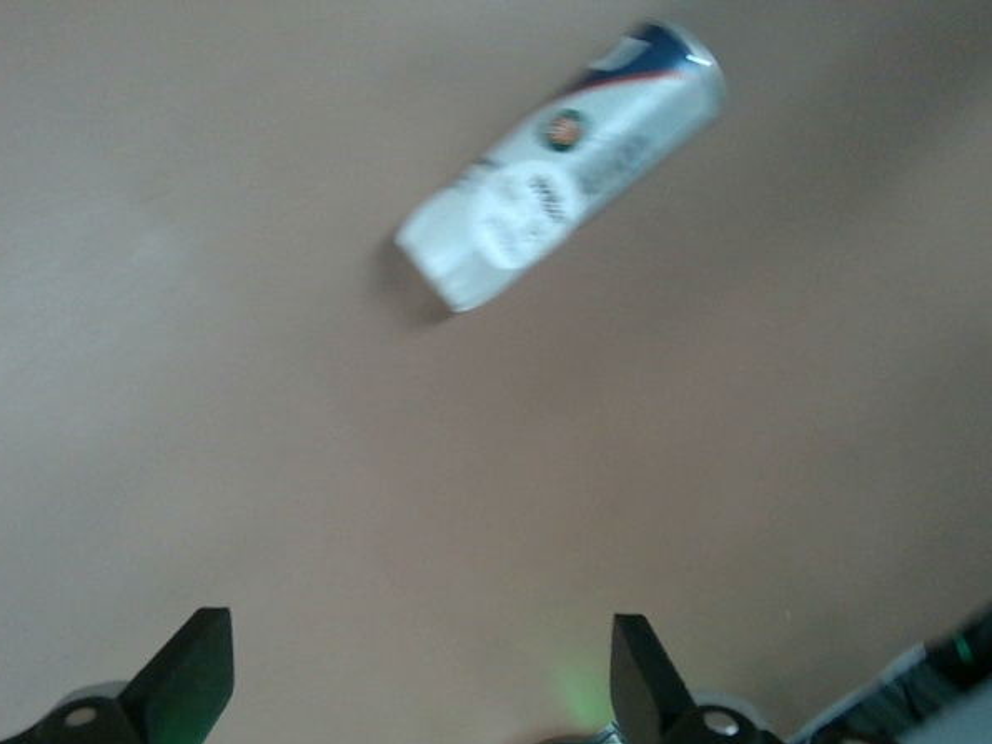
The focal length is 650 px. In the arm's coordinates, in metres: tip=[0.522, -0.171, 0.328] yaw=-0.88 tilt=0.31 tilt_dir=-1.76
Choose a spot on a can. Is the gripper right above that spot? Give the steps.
Can: pixel (561, 167)
Where the gripper would land: (356, 347)
Error right in the image ≈ 0.129 m
Error up in the image ≈ 0.123 m
Image right, in the arm's axes = (cos(yaw), sin(yaw)) = (cos(-0.88), sin(-0.88)) = (0.637, -0.771)
Image up, in the arm's axes = (-sin(yaw), cos(yaw)) = (0.771, 0.637)
Move = error right · image right + error up · image up = 0.129 · (0.637, -0.771) + 0.123 · (0.771, 0.637) = (0.177, -0.021) m
New position = tip + move = (0.522, -0.171) + (0.177, -0.021) = (0.699, -0.192) m
Length of the move = √(0.177² + (-0.021)²) = 0.178 m
Lined up (within 0.02 m)? 0.178 ≥ 0.02, so no
